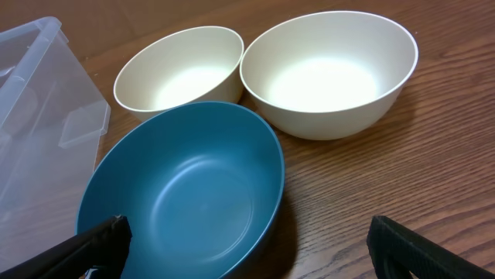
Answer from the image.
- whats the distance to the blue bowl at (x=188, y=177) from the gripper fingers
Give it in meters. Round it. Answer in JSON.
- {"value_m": 0.18}
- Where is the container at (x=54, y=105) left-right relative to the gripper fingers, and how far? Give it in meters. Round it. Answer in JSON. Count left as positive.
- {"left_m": 0.20}
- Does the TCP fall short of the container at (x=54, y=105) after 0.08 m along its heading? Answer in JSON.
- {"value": true}
